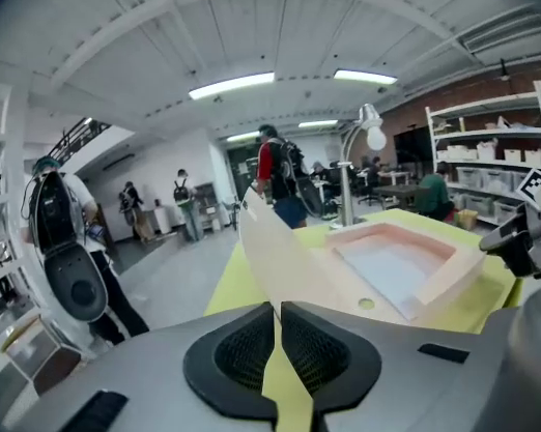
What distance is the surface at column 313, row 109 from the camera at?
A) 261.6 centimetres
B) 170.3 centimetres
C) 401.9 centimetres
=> C) 401.9 centimetres
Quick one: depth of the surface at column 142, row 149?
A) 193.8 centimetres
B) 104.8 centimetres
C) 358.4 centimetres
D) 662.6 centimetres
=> C) 358.4 centimetres
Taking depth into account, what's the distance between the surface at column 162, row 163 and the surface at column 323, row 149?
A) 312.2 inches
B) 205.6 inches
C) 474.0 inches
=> B) 205.6 inches
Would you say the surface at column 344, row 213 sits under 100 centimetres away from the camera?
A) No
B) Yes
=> B) Yes
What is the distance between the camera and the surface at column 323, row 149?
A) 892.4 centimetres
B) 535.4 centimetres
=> B) 535.4 centimetres
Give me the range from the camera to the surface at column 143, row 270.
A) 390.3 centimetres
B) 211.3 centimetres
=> B) 211.3 centimetres
